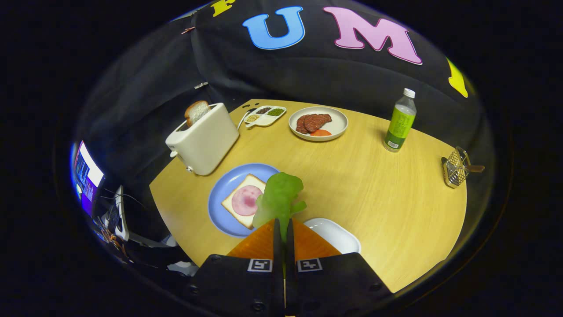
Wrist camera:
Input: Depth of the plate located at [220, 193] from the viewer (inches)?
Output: 12.7
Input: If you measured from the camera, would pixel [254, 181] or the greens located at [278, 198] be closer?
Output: greens located at [278, 198]
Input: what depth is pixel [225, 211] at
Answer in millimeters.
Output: 293
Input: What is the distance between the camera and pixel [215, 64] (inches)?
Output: 25.3
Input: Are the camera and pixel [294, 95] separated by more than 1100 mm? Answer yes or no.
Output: No
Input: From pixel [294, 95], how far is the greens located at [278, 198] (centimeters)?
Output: 66.2
